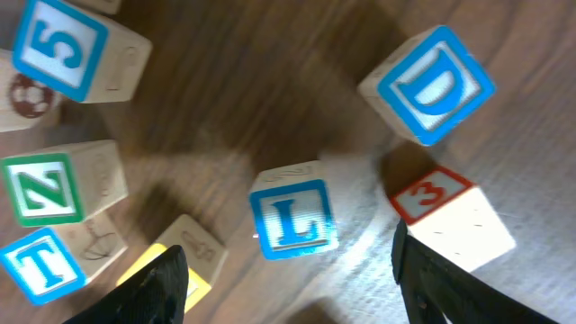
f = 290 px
Prompt: Moving forward 13 millimeters along where it's aimed, does the hand stay short of the green-edged block seen at (40,181)?
Response: Yes.

Prompt: Gripper needs to face the green-edged block seen at (40,181). What's the shift across and up/down? Roughly is fine.
Response: Left 98 millimeters / up 15 millimeters.

Prompt: Camera-to-yellow block seen at (199,287) range? Roughly is fine.
Response: ~123 millimeters.

Prompt: How far is the yellow block seen at (199,287) laterally from where the fingertips are? Roughly is fine.
Response: Left 36 millimeters.

Prompt: Determine, in the wrist camera frame, whether the TCP must shift up or down to point straight at the yellow block seen at (199,287).
Response: Down.

